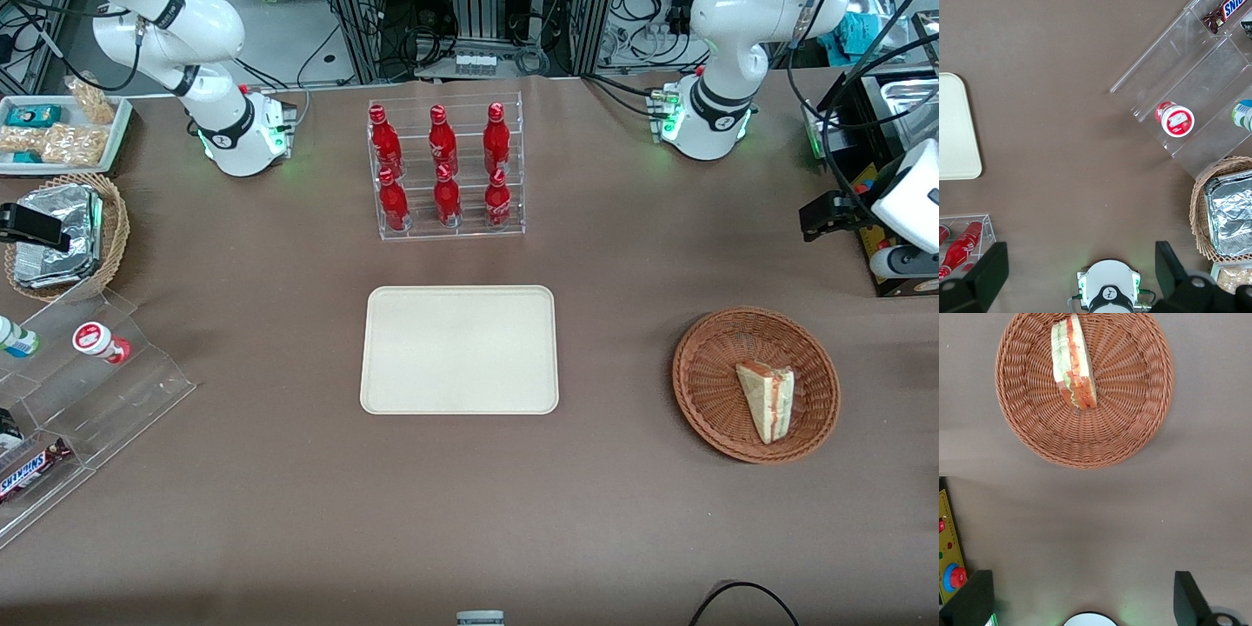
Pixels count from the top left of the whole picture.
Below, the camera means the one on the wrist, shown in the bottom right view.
What's the minimum gripper opening that fits around the sandwich @ (x=1073, y=362)? Tell me briefly.
Around 54 mm, I'd say.
From the camera, how far is the basket @ (x=1123, y=425)? Tell me briefly.
The camera is 564 mm from the basket @ (x=1123, y=425).
I need the length of the sandwich @ (x=1073, y=362). Tell me briefly.
144 mm, roughly.
Let me check the distance from the sandwich @ (x=1073, y=362) to the red button @ (x=940, y=526). Tell me briefly.
roughly 417 mm
What is the depth value of the red button @ (x=940, y=526)? Tell me briefly.
The red button @ (x=940, y=526) sits about 602 mm away.
the depth at the sandwich @ (x=1073, y=362)? Tell me briefly.
It's 441 mm away.
